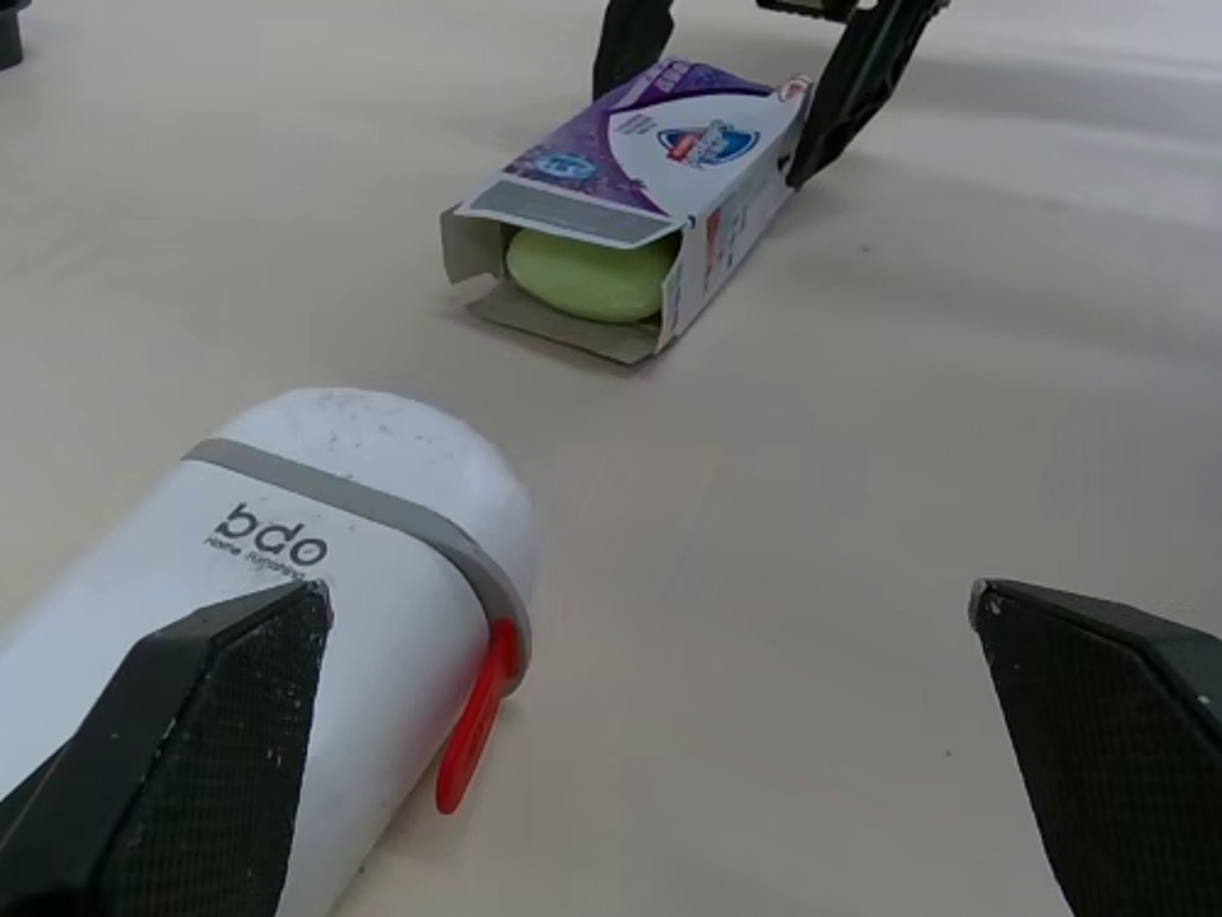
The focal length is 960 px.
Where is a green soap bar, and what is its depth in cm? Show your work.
Location: (596, 281)
Edges: (511, 272), (662, 283)
Size in the image = sqrt((662 - 511)^2 + (283 - 272)^2) = 151 px
True size: about 4.2 cm
Depth = focal length * true size / size in the image = 960 * 4.2 / 151 = 26.7 cm
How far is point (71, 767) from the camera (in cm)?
6.4
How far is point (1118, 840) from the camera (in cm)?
7.7
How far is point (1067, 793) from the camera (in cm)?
8.5
